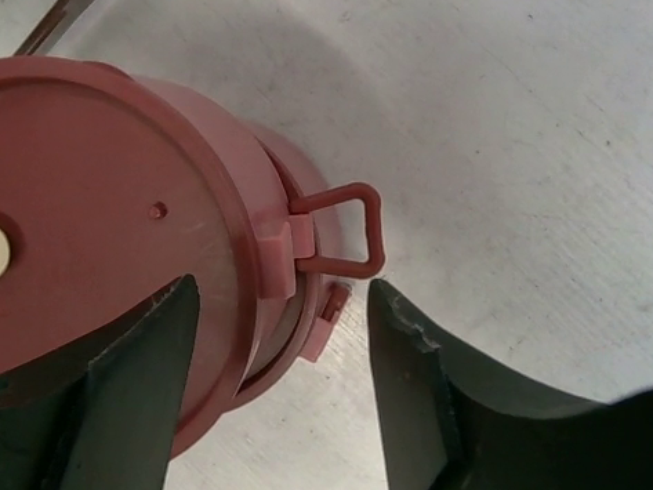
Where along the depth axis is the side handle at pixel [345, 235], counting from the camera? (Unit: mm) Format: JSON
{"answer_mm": 299}
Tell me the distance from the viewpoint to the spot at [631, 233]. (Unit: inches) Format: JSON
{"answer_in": 10.8}
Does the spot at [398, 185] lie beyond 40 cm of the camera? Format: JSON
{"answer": false}
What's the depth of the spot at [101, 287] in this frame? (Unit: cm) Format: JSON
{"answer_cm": 18.2}
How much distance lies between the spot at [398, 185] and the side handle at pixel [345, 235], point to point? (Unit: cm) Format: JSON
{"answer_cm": 3.9}
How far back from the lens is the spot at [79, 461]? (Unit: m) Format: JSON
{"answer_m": 0.070}
